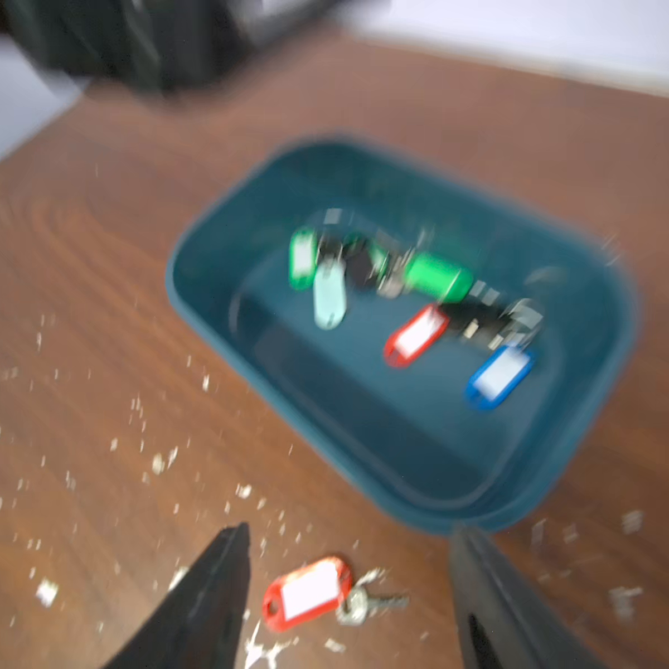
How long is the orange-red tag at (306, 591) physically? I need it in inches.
Approximately 2 in.
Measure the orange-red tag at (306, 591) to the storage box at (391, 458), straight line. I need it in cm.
8 cm
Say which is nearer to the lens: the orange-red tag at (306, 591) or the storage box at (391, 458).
The orange-red tag is in front.
